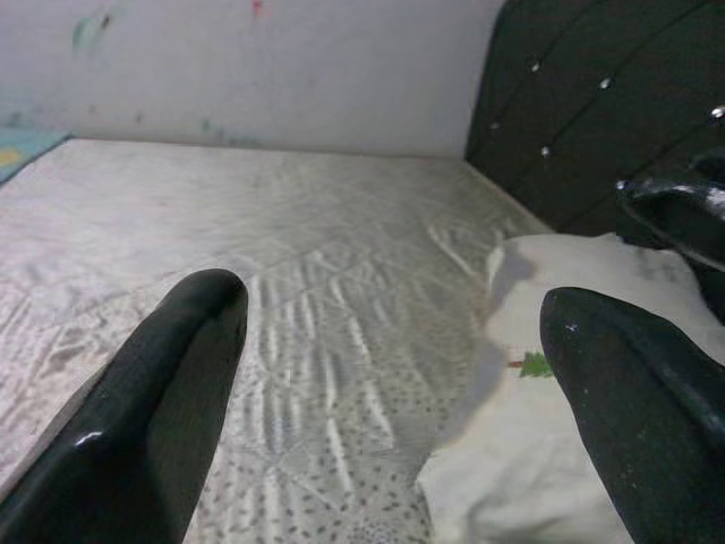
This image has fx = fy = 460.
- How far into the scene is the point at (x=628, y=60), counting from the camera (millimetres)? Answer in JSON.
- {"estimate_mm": 917}
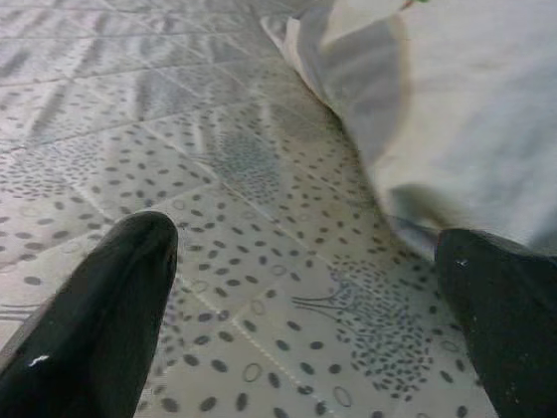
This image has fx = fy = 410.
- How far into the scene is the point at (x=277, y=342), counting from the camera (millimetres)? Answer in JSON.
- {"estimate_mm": 226}
